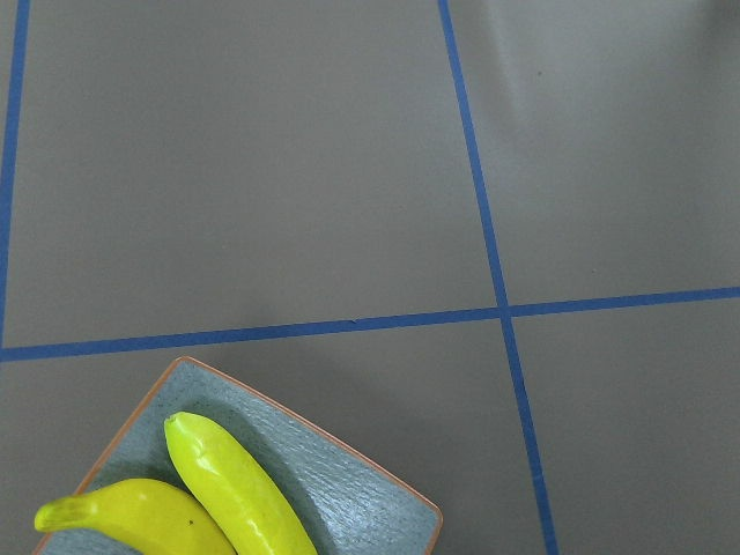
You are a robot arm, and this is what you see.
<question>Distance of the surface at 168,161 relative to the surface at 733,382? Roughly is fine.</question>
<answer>about 21 inches</answer>
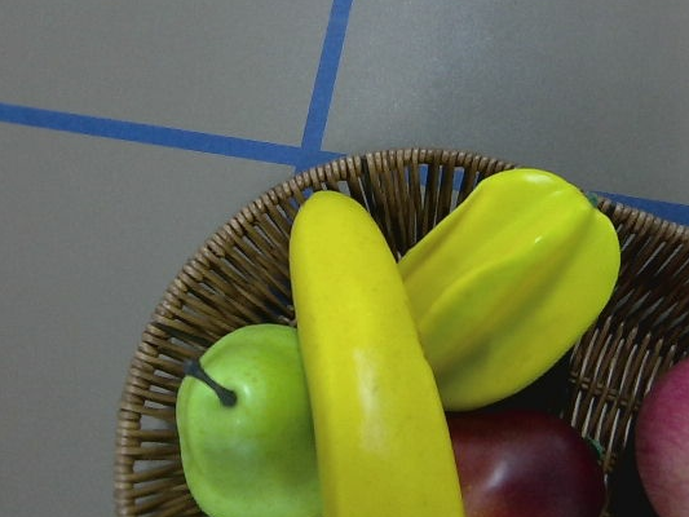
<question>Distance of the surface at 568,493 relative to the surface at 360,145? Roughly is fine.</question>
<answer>about 7 inches</answer>
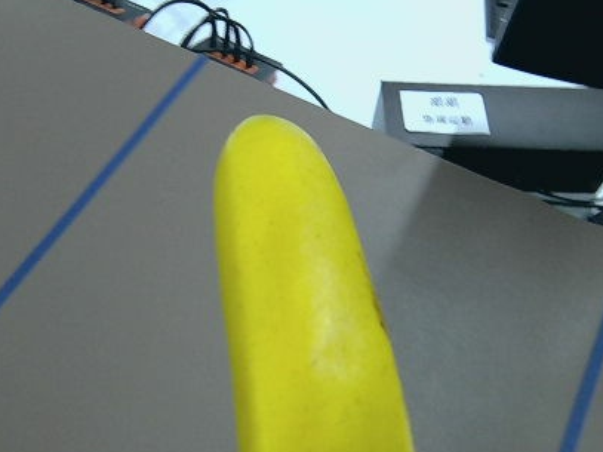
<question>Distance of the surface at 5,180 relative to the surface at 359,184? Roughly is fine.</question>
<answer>about 11 inches</answer>
